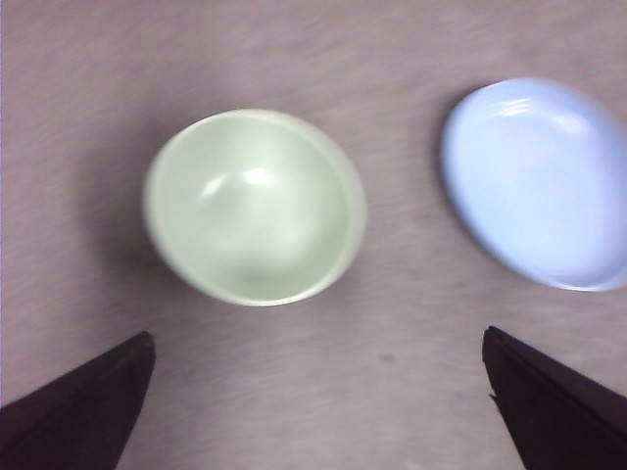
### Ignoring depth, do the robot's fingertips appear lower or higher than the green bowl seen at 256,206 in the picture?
lower

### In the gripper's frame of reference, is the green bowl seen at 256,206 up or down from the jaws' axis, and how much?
down by 0.030m

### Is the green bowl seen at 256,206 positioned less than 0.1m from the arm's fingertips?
no

